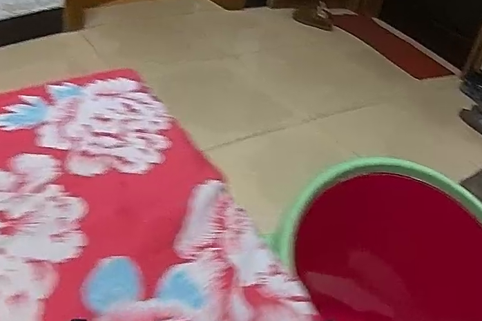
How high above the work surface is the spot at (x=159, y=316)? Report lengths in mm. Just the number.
0
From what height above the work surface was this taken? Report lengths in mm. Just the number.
200
